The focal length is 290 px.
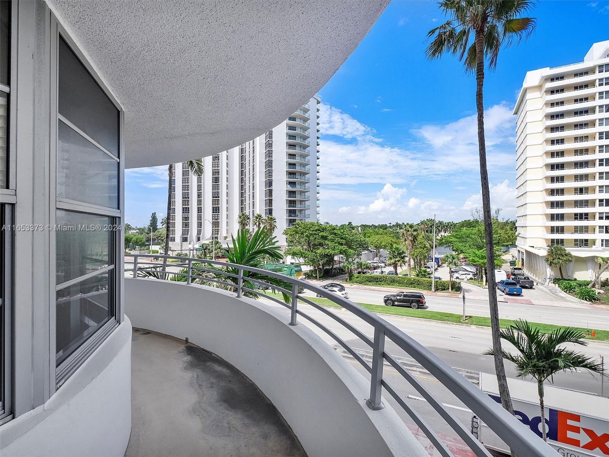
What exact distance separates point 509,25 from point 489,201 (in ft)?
15.9

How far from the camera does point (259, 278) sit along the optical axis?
449 cm

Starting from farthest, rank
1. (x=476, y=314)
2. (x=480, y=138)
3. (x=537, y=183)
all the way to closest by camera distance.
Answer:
(x=537, y=183)
(x=476, y=314)
(x=480, y=138)

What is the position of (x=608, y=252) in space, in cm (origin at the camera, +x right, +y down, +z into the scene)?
(3158, 251, 3022)

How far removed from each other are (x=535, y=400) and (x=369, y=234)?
137ft

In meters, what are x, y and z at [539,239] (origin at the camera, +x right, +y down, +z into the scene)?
(29.53, 1.37, 36.59)

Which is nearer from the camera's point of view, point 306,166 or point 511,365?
point 511,365

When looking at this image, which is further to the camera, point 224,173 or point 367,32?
point 224,173

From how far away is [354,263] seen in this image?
35.3 meters

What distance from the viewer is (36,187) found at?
132 centimetres

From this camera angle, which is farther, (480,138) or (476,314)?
(476,314)

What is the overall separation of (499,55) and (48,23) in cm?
1112

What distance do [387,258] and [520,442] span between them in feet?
126

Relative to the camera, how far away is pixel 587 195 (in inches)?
1303

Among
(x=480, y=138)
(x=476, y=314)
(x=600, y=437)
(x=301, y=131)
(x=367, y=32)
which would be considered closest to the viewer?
(x=367, y=32)

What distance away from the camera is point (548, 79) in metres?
37.0

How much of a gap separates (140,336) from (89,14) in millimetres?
4593

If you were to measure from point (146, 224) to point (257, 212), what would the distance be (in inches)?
918

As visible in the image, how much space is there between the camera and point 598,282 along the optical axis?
91.2ft

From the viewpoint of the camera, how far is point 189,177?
180 ft

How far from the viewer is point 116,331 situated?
2.46 meters

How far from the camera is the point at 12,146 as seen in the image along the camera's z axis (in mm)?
1224

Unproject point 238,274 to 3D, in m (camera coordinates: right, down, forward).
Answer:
(-0.83, 0.57, 3.66)
